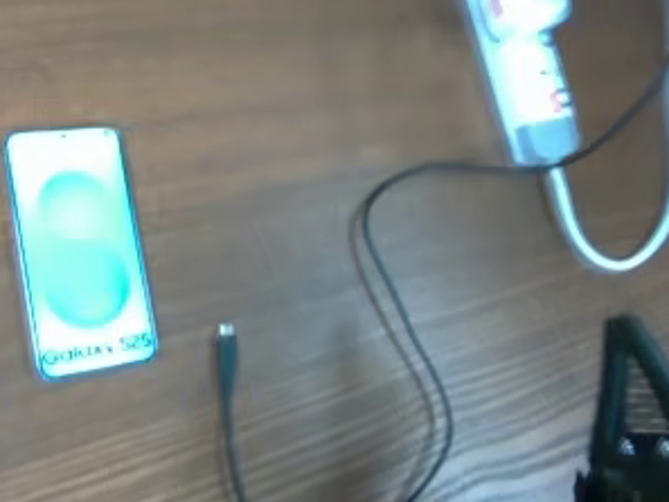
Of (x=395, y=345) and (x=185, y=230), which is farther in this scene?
(x=395, y=345)

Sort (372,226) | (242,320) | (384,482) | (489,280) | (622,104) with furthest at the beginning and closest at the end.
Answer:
(622,104) > (489,280) > (372,226) > (384,482) > (242,320)

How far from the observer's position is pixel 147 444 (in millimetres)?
424

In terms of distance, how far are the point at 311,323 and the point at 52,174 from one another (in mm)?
194

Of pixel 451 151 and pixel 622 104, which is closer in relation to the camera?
pixel 451 151

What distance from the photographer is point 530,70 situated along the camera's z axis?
612 millimetres

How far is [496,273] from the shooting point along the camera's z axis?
1.928 feet

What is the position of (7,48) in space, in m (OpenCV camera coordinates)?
(-0.198, -0.123, 0.422)

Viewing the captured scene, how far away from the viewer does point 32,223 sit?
15.98 inches

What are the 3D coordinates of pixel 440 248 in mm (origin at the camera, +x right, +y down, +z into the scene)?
(78, -2, 563)

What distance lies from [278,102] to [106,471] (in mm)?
270

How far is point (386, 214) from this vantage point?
543 mm

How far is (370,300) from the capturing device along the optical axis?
52.3cm

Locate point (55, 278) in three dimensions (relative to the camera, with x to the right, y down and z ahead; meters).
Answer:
(-0.162, 0.016, 0.409)

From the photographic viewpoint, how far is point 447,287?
1.838ft

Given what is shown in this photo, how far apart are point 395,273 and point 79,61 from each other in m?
0.262

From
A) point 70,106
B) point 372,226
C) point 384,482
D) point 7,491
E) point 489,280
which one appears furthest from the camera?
point 489,280

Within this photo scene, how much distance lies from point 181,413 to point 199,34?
9.94 inches

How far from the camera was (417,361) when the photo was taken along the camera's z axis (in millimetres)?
534

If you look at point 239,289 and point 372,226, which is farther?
point 372,226

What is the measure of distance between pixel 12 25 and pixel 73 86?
0.167 feet

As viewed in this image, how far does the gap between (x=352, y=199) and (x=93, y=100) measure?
19.3 centimetres

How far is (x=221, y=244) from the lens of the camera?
0.472m
